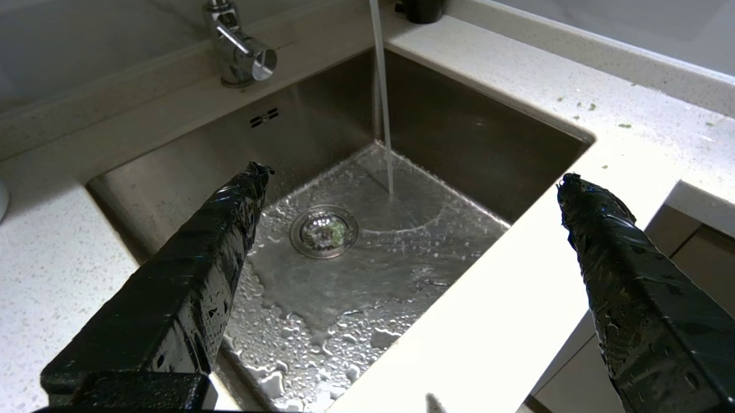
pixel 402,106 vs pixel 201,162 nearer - Pixel 201,162.
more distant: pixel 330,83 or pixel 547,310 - Pixel 330,83.
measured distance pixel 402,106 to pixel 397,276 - 31 cm.
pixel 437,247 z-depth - 63 cm.
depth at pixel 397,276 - 60 cm.
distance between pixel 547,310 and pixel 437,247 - 30 cm.
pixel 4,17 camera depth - 43 cm.
